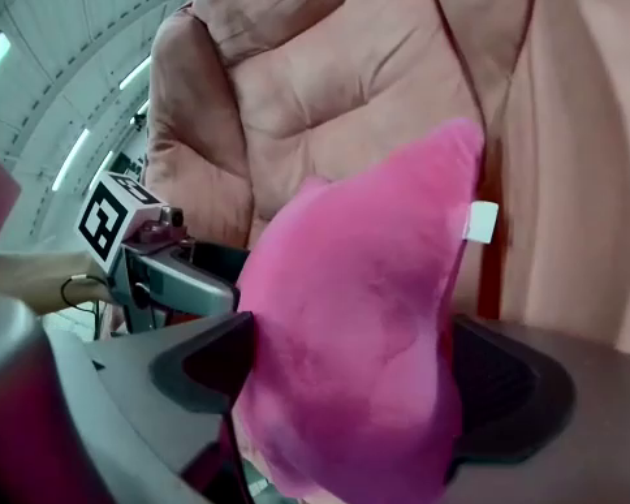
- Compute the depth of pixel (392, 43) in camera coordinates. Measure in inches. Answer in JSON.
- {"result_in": 4.9}
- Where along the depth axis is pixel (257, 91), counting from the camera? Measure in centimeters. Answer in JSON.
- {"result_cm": 24.9}
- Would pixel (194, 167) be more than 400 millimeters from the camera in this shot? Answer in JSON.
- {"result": false}
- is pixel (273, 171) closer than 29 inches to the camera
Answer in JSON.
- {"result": true}
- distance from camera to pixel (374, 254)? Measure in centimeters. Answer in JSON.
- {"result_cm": 10.7}
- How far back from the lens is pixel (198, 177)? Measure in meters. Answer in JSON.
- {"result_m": 0.285}
